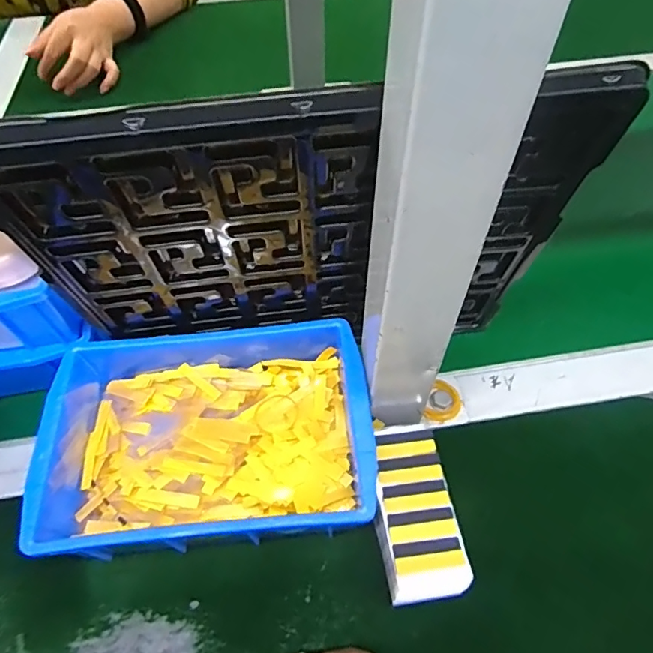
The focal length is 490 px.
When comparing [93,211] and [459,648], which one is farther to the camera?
[459,648]

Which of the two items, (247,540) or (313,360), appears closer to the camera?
(247,540)

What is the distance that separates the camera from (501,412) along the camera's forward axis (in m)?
0.370

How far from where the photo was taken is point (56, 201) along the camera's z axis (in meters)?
0.218

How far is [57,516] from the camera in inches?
11.71

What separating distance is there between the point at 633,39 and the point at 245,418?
75.4 cm

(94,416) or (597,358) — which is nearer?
(94,416)

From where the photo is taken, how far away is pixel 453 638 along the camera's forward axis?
0.294m

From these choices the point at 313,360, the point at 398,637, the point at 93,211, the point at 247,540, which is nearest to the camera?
the point at 93,211

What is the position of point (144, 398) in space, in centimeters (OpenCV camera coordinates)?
(-12.9, 5.1, 34.7)

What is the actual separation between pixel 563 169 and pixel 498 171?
3.72 inches

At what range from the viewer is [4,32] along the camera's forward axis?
76.9cm

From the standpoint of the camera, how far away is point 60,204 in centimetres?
22.1

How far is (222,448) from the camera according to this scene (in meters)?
0.323

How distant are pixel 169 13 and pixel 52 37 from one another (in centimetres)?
22.2

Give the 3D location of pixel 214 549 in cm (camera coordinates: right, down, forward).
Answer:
(-7.2, 14.4, 32.0)

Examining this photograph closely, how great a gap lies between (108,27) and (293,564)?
71.3cm

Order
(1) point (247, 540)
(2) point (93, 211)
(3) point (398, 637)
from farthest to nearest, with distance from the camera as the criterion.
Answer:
(1) point (247, 540) > (3) point (398, 637) > (2) point (93, 211)

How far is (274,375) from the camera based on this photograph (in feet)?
1.188

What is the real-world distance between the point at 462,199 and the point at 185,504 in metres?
0.249

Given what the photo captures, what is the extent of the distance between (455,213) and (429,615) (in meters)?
0.243

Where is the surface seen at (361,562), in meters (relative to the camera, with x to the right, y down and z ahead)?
(0.022, 0.149, 0.313)

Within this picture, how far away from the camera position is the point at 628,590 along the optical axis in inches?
12.11
